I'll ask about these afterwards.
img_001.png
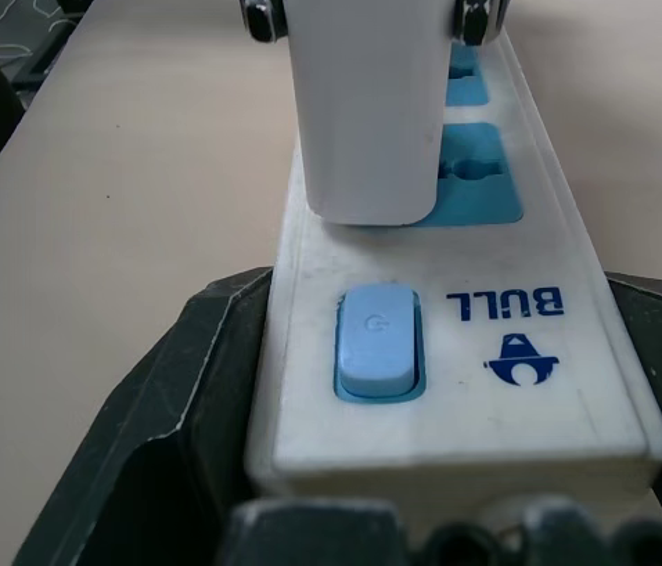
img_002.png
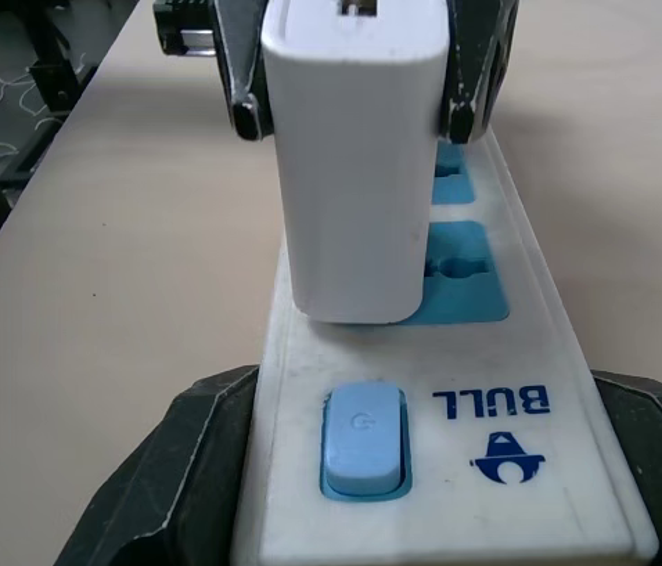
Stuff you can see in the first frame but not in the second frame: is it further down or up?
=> down
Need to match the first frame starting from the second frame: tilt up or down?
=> down
